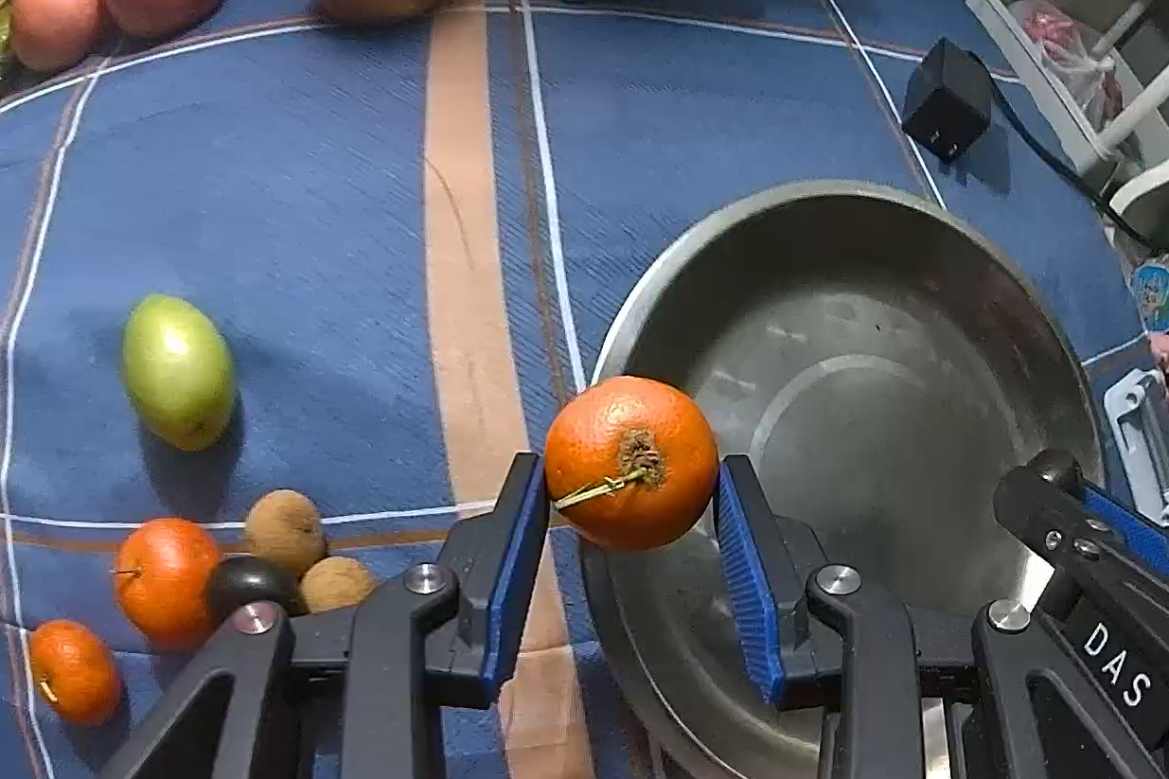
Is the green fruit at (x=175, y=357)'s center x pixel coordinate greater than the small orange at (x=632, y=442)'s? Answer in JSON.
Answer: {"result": "no"}
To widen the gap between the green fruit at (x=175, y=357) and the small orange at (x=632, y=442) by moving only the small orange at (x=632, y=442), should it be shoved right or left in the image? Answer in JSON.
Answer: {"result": "right"}
